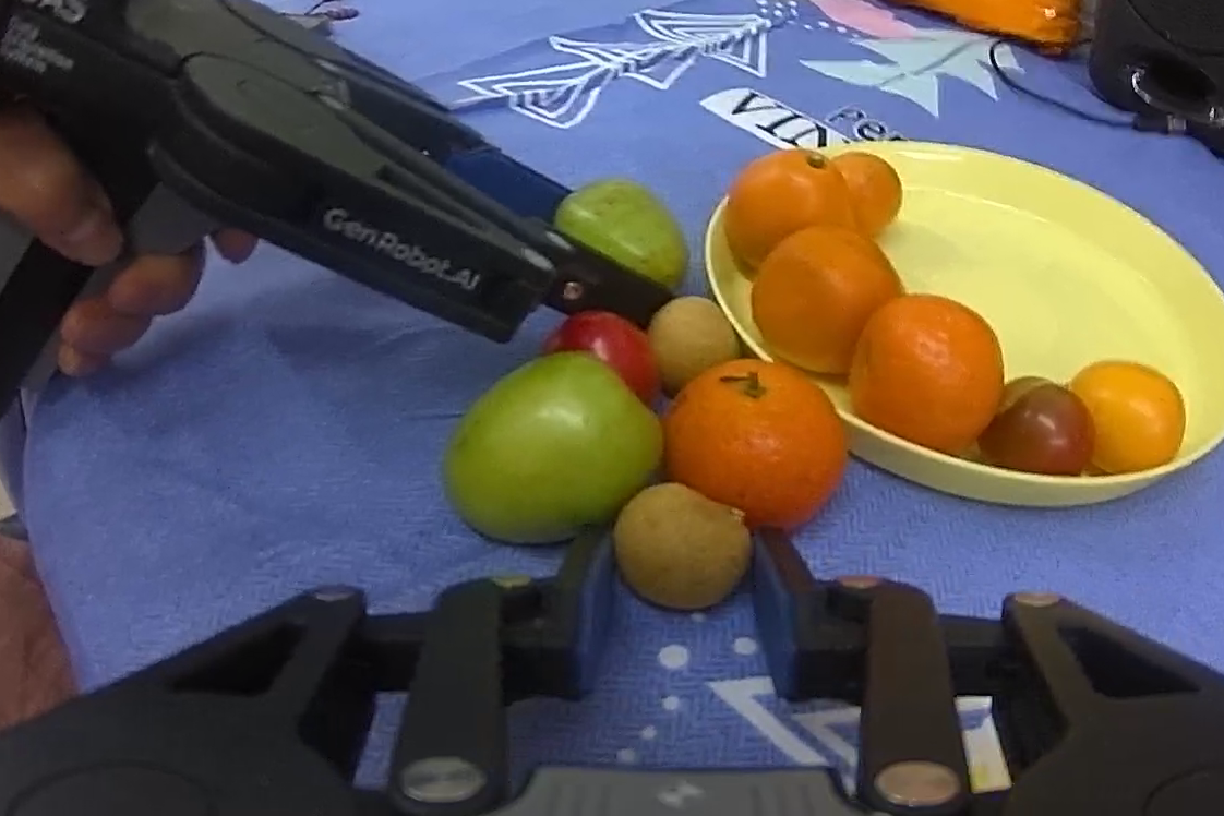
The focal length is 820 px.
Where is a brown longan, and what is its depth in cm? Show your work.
Position in the image: (683, 544)
Edges: (652, 605), (706, 496)
Size in the image = sqrt((706 - 652)**2 + (605 - 496)**2) = 122 px
Actual size ~ 2.4 cm
Distance from the camera = focal length * actual size / size in the image = 820 * 2.4 / 122 = 16.1 cm
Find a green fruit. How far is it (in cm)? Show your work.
Position in the image: (626, 223)
Edges: (570, 194), (688, 256)
Size in the image = sqrt((688 - 570)**2 + (256 - 194)**2) = 133 px
Actual size ~ 3.8 cm
Distance from the camera = focal length * actual size / size in the image = 820 * 3.8 / 133 = 23.4 cm
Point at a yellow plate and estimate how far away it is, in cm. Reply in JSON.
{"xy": [1106, 239], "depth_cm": 28.7}
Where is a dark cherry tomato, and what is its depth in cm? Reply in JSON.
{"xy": [1041, 430], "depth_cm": 18.1}
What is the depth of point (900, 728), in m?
0.064
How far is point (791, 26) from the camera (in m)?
0.472
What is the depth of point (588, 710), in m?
0.140
